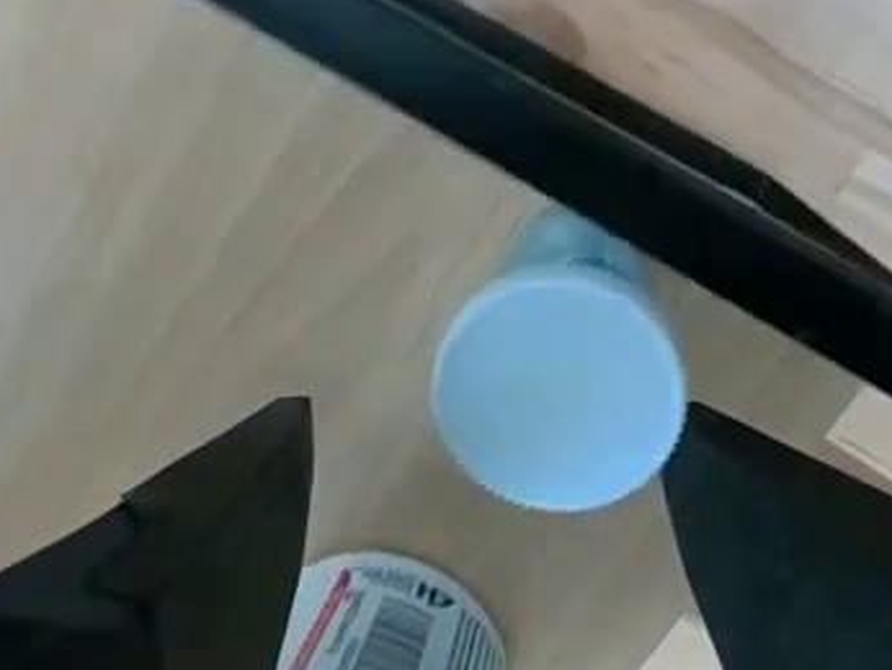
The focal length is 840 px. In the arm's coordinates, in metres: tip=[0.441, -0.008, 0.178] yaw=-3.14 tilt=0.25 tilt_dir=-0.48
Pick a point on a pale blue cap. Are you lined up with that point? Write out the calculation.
Pale blue cap: at (558, 387)
Spot straight below the gripper: (582, 228)
Gap right in the picture ≈ 0.008 m (measured parallel to the ground, though from here the point appears left of the landing spot)
Gap up in the picture ≈ 0.014 m (measured parallel to the ground, though from here the point appears below the landing spot)
Picture right, in the arm's axes = (cos(yaw), sin(yaw)) = (cos(-3.14), sin(-3.14)) = (-1.000, -0.002)
Picture up, in the arm's axes = (-sin(yaw), cos(yaw)) = (0.002, -1.000)
Move = gap right * picture right + gap up * picture up = 0.008 * (-1.000, -0.002) + 0.014 * (0.002, -1.000) = (-0.008, -0.014) m
Target = tip + move = (0.441, -0.008) + (-0.008, -0.014) = (0.433, -0.022) m
Length of the move = sqrt((-0.008)^2 + (-0.014)^2) = 0.016 m
Lined up (within 0.02 m)? 0.016 < 0.02, so yes
